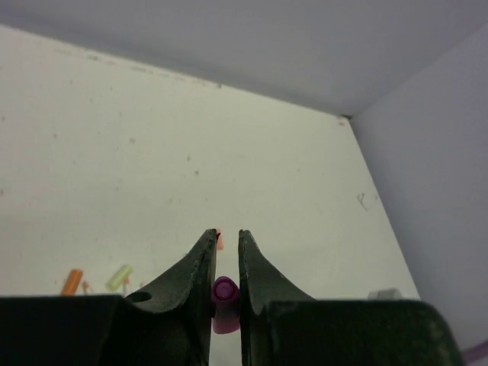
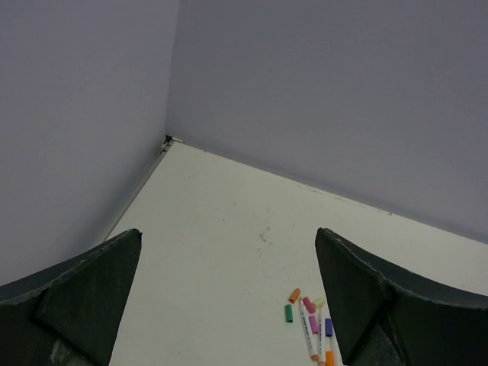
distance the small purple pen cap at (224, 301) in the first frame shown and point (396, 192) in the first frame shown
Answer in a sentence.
The distance is about 804mm.
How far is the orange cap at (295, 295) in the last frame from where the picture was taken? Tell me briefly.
About 579mm from the camera.
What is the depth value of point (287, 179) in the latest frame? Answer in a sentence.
Its depth is about 846mm.
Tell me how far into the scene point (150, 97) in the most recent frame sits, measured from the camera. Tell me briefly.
Roughly 661mm.
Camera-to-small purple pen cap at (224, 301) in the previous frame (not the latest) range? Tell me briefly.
Close to 117mm.
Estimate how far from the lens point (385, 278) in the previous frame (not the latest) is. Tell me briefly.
Approximately 655mm.
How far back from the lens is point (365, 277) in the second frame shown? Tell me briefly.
About 92mm from the camera.
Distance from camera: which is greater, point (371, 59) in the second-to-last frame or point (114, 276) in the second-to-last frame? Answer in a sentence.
The more distant is point (371, 59) in the second-to-last frame.
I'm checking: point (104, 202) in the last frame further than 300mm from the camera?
Yes.
